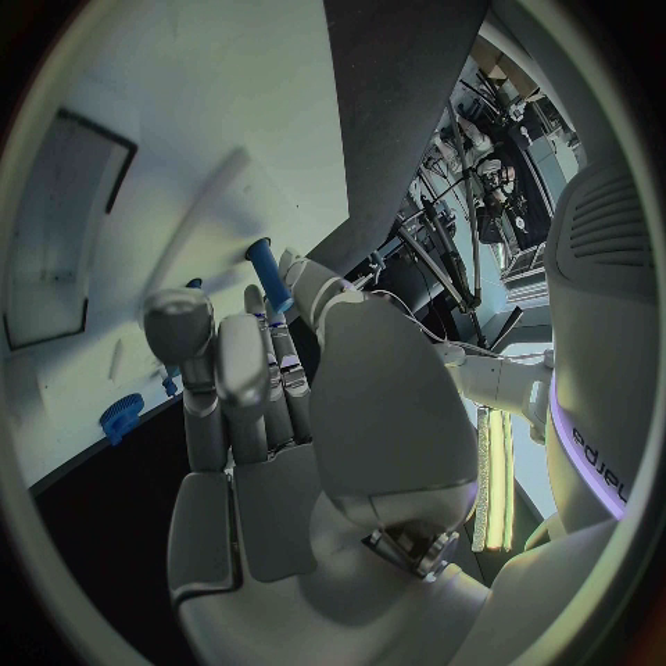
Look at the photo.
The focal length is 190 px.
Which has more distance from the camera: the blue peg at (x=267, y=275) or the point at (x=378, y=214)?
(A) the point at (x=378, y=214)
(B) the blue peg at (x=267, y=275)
(A)
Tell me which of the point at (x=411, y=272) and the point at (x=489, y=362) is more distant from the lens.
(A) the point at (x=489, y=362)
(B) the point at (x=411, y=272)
(B)
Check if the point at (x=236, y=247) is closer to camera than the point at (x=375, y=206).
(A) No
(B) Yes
(B)
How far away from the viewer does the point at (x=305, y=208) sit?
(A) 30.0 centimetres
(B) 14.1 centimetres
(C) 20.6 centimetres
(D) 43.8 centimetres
(B)
